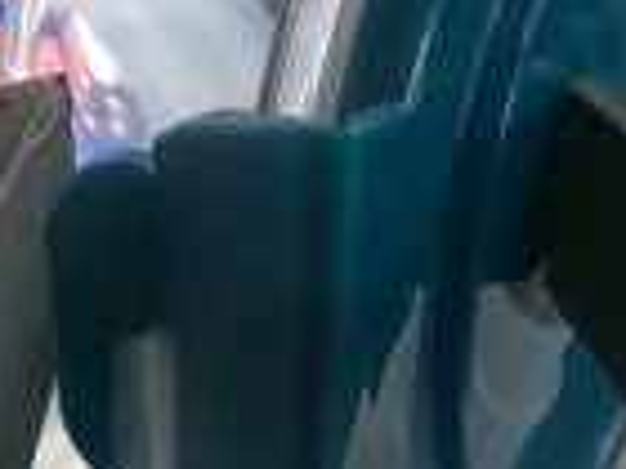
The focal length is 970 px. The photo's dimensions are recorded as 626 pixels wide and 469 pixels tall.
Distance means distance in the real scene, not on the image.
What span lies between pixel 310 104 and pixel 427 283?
0.075ft

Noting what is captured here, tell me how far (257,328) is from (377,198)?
0.054 ft

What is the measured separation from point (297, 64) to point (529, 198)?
0.035 m

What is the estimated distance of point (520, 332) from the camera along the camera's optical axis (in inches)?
5.48

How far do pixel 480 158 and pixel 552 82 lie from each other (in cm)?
1.8

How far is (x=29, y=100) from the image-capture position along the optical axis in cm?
10.1

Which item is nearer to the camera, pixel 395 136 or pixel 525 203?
pixel 395 136

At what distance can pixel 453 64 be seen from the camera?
0.092 meters

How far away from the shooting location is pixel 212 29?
108 millimetres

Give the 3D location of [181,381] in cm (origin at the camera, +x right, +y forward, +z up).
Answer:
(-1.3, 9.4, -1.4)

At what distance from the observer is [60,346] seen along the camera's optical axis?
0.100m

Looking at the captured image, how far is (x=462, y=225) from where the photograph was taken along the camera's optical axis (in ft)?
0.332

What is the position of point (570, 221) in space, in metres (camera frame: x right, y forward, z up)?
(0.029, 0.112, 0.002)

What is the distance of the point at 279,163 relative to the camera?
8.3 centimetres

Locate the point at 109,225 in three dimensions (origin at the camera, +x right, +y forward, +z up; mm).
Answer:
(-20, 93, 1)

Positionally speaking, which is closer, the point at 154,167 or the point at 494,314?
the point at 154,167

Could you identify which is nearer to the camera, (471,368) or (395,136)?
(395,136)

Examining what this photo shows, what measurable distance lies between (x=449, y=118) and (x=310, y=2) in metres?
0.017

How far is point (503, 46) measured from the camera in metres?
0.098

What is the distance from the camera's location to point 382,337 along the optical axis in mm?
94
